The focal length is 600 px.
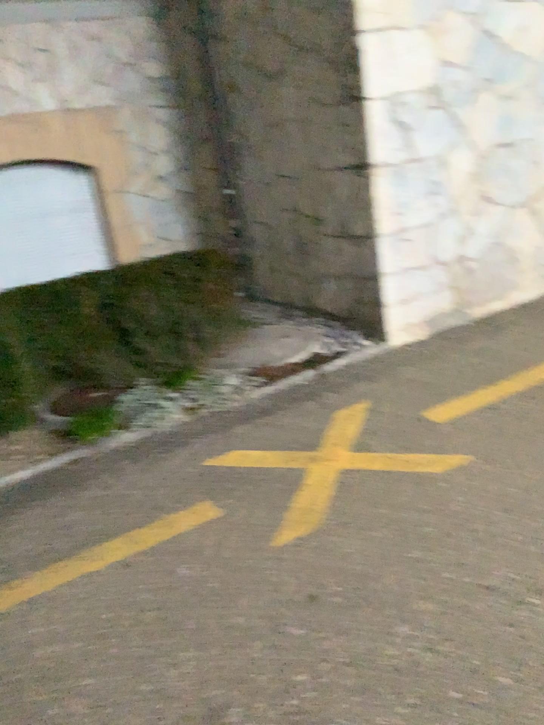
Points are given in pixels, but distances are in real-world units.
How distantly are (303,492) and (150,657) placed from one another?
2.73ft

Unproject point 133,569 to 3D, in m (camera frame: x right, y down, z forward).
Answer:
(-0.53, 0.83, 2.31)

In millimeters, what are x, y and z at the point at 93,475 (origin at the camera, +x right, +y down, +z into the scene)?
(-901, 617, 3053)

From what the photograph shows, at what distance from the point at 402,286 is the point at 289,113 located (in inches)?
54.4

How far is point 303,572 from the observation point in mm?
2143

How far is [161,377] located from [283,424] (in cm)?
107

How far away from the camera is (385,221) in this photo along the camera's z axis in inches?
156

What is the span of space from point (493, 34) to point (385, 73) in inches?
31.7

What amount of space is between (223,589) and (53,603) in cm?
64

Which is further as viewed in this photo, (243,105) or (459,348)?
(243,105)

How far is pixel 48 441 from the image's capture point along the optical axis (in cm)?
331

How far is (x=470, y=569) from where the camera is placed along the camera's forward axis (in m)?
2.04

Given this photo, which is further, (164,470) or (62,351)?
(62,351)

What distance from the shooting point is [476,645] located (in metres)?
1.75

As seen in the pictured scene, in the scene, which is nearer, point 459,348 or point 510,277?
point 459,348

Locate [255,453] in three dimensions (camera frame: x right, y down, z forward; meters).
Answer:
(-0.07, 0.46, 2.78)

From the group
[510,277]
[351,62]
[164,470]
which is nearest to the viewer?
[164,470]

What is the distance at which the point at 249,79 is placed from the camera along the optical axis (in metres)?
4.34

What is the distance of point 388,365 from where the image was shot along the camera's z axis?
3758 millimetres

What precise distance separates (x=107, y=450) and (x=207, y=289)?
1683mm

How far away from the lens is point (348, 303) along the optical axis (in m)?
4.28

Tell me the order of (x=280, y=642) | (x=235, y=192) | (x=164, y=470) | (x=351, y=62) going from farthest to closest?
1. (x=235, y=192)
2. (x=351, y=62)
3. (x=164, y=470)
4. (x=280, y=642)

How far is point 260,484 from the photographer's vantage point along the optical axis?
2.74 m
